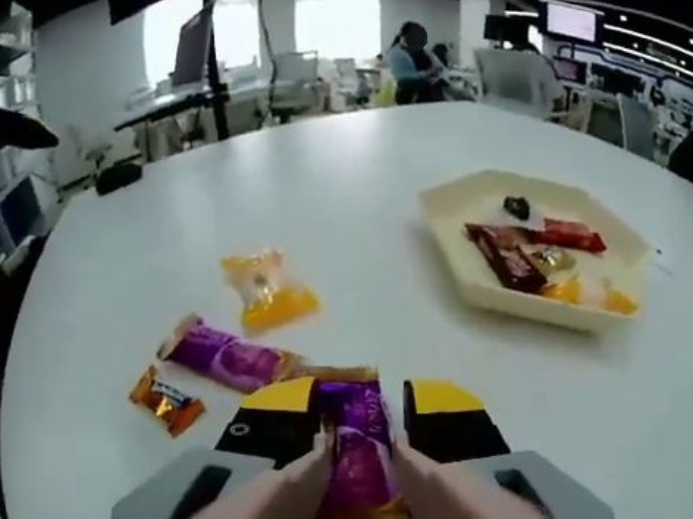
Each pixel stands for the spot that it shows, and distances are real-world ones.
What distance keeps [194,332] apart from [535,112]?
181.9 cm

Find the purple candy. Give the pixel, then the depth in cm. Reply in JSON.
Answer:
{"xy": [220, 351], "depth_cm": 15.1}

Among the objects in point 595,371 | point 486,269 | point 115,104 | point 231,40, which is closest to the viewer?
point 595,371

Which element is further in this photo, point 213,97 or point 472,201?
point 213,97

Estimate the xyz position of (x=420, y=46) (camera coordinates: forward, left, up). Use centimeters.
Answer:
(208.7, -59.9, 176.8)

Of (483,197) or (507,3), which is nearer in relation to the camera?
(483,197)

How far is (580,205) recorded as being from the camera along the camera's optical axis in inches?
9.91

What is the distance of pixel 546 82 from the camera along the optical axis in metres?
1.24

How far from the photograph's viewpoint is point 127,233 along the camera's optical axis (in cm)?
29.5

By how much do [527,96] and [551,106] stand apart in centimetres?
16.5

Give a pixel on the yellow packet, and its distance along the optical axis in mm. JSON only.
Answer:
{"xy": [267, 289], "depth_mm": 192}

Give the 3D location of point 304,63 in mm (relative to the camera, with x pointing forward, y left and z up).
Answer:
(2472, 417, 1817)

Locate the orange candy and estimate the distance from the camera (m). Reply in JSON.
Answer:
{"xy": [165, 398], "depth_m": 0.134}

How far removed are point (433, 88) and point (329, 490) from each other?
265.1 cm

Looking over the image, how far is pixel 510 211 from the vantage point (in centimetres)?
25.7

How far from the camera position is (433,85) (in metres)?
2.17

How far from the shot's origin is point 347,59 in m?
3.85

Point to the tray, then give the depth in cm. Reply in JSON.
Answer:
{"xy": [474, 283], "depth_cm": 16.6}

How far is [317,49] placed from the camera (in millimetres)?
4162

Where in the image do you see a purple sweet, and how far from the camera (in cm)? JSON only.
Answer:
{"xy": [360, 439], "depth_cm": 9.9}

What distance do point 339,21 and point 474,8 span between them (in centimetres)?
261.4

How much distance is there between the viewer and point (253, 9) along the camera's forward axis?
3.37 metres
